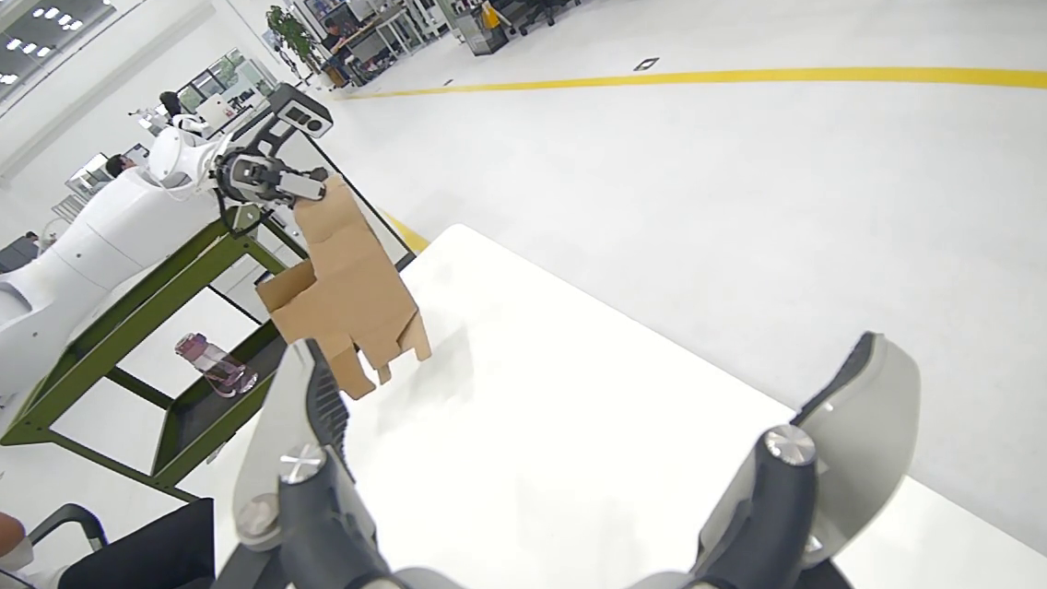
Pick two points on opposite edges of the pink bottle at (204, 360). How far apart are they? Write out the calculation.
True size ≈ 18.3 cm
Opposite edges: (179, 343), (247, 390)
Apparent size = √((247 - 179)² + (390 - 343)²) = 83 px
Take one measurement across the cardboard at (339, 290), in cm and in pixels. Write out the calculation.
True size ≈ 14.0 cm
Opposite edges: (277, 326), (390, 261)
Apparent size = √((390 - 277)² + (326 - 261)²) = 130 px
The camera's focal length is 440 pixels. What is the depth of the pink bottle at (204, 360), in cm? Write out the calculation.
Distance from the camera = focal length × true size / apparent size = 440 × 18.3 / 83 = 97.0 cm
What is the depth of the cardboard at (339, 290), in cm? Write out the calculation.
Distance from the camera = focal length × true size / apparent size = 440 × 14.0 / 130 = 47.4 cm
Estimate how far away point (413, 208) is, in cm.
268.3
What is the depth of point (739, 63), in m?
2.072
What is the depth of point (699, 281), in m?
1.309
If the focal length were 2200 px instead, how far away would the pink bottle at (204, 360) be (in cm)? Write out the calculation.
Distance from the camera = focal length × true size / apparent size = 2200 × 18.3 / 83 = 485.1 cm
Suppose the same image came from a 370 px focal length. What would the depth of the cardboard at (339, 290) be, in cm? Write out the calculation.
Distance from the camera = focal length × true size / apparent size = 370 × 14.0 / 130 = 39.8 cm
